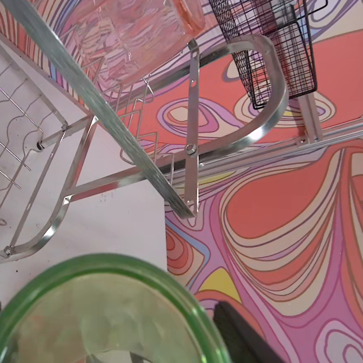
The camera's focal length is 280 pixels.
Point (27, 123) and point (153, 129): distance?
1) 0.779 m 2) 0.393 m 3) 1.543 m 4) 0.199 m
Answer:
2
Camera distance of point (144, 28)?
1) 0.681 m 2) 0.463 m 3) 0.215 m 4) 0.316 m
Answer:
3
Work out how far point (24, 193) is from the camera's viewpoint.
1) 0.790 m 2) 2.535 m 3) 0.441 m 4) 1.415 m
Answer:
3
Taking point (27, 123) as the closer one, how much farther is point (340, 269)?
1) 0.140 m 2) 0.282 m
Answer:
2
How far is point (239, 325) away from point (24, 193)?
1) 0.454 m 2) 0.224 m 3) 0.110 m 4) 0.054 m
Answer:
1
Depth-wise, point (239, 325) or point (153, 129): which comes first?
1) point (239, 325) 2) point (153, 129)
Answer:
1
